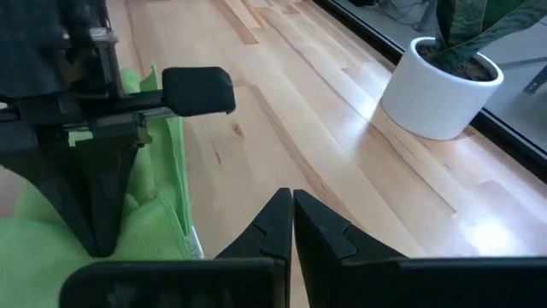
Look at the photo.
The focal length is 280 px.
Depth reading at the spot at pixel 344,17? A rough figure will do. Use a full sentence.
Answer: The picture puts the spot at pixel 344,17 at a depth of 51 cm.
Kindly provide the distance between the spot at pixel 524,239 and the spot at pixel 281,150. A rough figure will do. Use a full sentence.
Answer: A straight line from the spot at pixel 524,239 to the spot at pixel 281,150 would be 22 cm long.
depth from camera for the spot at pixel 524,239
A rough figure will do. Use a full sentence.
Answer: In this image, the depth of the spot at pixel 524,239 is roughly 23 cm.
